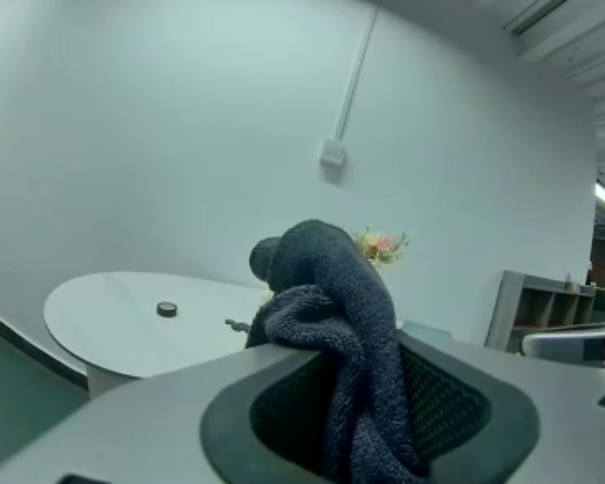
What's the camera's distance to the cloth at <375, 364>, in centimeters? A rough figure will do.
It's roughly 9 cm from the lens.
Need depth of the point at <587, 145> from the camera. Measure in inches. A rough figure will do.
Roughly 38 in.
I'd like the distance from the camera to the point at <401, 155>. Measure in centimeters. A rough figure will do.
I'd estimate 94 cm.
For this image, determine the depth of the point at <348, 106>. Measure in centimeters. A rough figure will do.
That's 92 cm.
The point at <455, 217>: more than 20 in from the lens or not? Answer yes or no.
Yes
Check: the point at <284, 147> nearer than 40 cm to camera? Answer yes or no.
No
